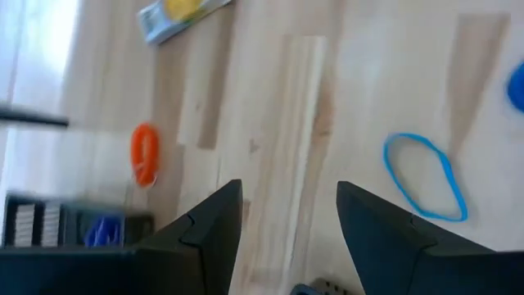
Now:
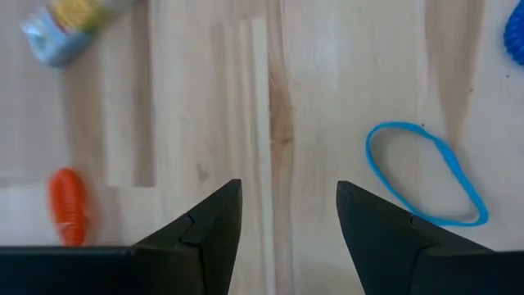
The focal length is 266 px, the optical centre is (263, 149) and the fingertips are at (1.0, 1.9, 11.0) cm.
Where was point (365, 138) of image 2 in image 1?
[384, 141]
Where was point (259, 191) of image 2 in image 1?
[296, 168]
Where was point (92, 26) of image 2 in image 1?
[188, 19]
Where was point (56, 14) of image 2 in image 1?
[167, 8]
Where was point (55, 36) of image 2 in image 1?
[161, 23]
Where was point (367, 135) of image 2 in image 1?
[386, 140]
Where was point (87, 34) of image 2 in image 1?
[183, 23]
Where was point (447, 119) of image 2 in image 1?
[451, 138]
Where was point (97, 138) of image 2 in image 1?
[175, 104]
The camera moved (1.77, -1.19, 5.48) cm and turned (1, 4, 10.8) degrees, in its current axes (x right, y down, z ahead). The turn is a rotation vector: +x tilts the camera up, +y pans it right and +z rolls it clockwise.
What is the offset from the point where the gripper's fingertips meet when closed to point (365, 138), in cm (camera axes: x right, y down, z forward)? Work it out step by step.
In image 1: (384, 141)
Lens distortion: small
Corrected for the turn = (384, 141) rotated by (-1, -4, -10.8) degrees = (359, 126)
Shift in y = 126 - 138 = -12 px
Pixels from centre = 126 - 149 = -23 px
Depth = (focal length × move down - pixels from centre × move ahead) / shift = (266 × (-1.19) - (-23) × 5.48) / (-12) = (-316.54 - (-126.04)) / (-12) = -190.5 / (-12) = 15.9 cm
Right of the camera = (x - centre x) × depth / focal length = (365 - 263) × 15.9 / 266 = 6.1 cm
Down from the camera = (y - centre y) × depth / focal length = (138 - 149) × 15.9 / 266 = -0.7 cm
From the fingertips = (right, down, depth) - fingertips = (6.1, -0.7, 15.9) - (1.0, 1.9, 11.0) = (5.1, -2.6, 4.9) cm
Between the fingers? no
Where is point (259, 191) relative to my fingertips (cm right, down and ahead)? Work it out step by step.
In image 1: (296, 168)
Lens distortion: small
Corrected for the turn = (296, 168) rotated by (-1, -4, -10.8) degrees = (281, 168)
Shift in y = 168 - 191 = -23 px
Pixels from centre = 168 - 149 = 19 px
Depth = (focal length × move down - pixels from centre × move ahead) / shift = (266 × (-1.19) - 19 × 5.48) / (-23) = (-316.54 - 104.12) / (-23) = -420.66 / (-23) = 18.3 cm
Right of the camera = (x - centre x) × depth / focal length = (259 - 263) × 18.3 / 266 = -0.3 cm
Down from the camera = (y - centre y) × depth / focal length = (191 - 149) × 18.3 / 266 = 2.9 cm
From the fingertips = (right, down, depth) - fingertips = (-0.3, 2.9, 18.3) - (1.0, 1.9, 11.0) = (-1.3, 1.0, 7.3) cm
Between the fingers? no
